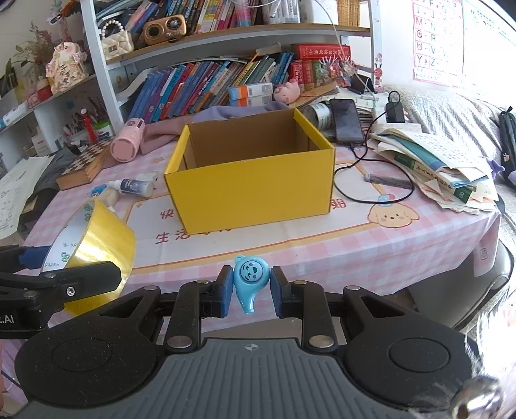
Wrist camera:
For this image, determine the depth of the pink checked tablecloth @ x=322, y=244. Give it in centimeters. Around 34.6 centimeters.
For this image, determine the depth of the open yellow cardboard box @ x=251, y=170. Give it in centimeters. Around 32.4 centimeters.
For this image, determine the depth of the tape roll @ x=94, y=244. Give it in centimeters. Around 12.4 centimeters.
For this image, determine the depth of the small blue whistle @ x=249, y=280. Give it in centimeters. Around 12.6 centimeters.
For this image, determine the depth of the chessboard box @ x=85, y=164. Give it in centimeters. Around 60.9 centimeters.
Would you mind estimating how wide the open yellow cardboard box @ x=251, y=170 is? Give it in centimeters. About 24.3 centimeters across.
